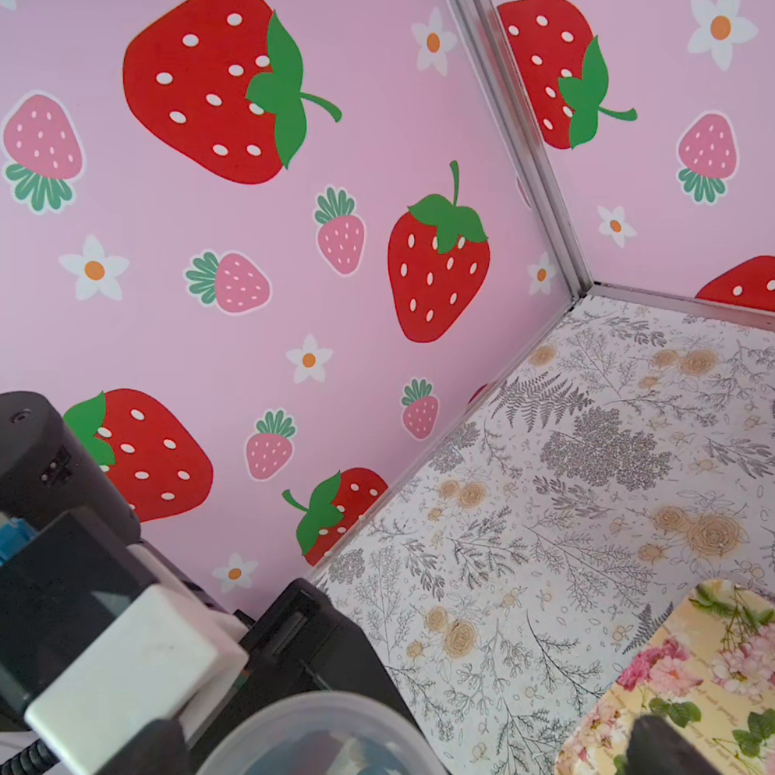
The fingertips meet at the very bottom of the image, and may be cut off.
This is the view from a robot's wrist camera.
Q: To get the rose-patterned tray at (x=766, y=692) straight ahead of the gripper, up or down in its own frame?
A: It's down.
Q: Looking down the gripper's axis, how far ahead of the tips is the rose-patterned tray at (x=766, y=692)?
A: Roughly 21.5 cm.
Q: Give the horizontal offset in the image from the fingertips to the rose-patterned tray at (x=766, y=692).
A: Something like 27.0 cm to the right.
